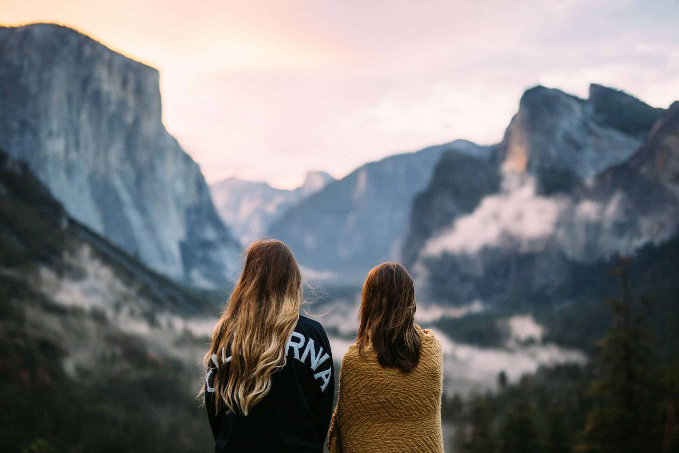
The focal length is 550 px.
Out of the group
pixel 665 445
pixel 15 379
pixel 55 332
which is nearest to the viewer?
pixel 665 445

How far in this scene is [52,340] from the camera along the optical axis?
185ft

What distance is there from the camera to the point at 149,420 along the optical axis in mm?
55774

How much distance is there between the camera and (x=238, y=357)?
14.2 feet

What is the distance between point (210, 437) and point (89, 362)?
16.3 m

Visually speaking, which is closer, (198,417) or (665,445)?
(665,445)

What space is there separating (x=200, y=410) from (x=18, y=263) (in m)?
26.3

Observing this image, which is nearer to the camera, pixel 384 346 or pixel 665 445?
pixel 384 346

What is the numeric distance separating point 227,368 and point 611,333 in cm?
2183

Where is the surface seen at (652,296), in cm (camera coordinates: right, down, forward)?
(1154, 259, 2035)

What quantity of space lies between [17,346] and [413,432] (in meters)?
49.9

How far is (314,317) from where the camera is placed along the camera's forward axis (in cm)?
383

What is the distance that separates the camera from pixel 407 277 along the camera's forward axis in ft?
15.8

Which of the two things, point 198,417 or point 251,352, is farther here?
point 198,417

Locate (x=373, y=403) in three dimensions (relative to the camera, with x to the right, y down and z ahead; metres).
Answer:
(0.30, 1.56, 4.84)

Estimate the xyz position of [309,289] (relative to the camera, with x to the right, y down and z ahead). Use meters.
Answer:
(-0.29, 0.59, 5.19)

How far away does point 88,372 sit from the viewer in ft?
187

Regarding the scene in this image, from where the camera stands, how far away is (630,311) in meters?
23.5

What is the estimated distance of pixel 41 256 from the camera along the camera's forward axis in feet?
235

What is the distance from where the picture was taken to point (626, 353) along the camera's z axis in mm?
22510

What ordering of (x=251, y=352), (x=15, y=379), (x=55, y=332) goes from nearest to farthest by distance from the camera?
1. (x=251, y=352)
2. (x=15, y=379)
3. (x=55, y=332)

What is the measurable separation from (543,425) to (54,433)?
142 feet

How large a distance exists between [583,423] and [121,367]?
5528cm
